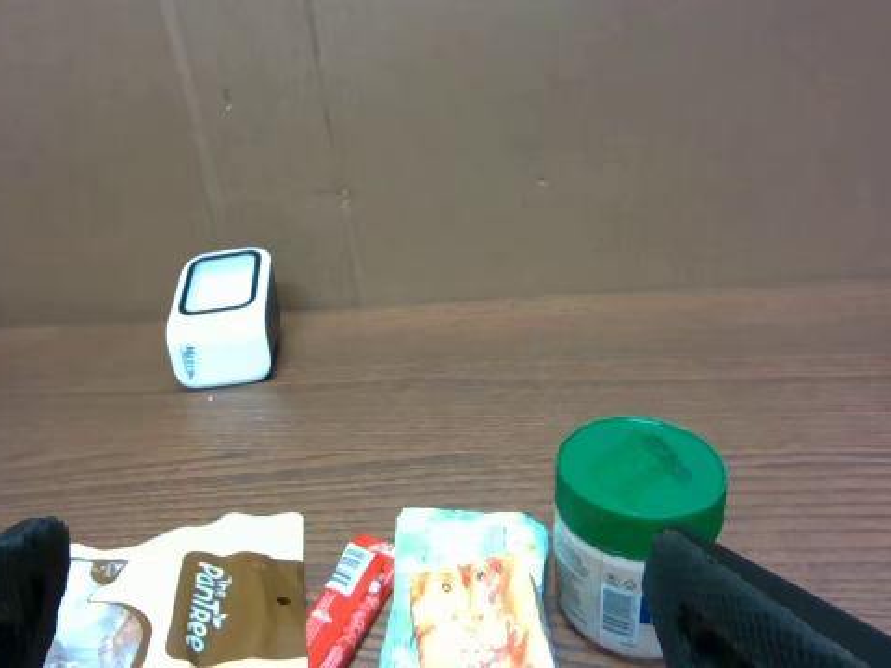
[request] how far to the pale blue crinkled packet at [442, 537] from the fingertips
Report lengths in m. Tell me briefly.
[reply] 0.228 m, roughly.
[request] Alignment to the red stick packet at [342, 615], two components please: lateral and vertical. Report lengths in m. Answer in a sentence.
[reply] Shift 0.010 m to the left and 0.177 m down.
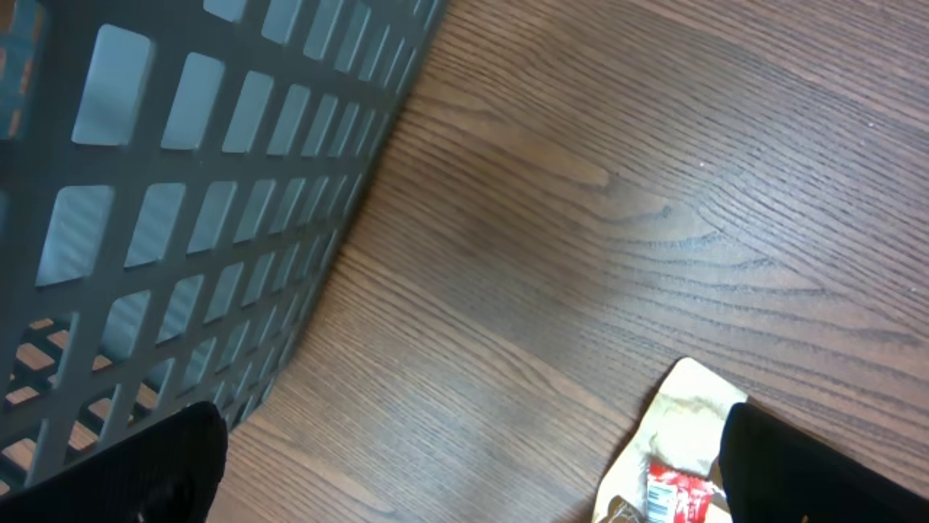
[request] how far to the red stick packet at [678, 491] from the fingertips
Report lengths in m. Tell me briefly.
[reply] 0.264 m, roughly.
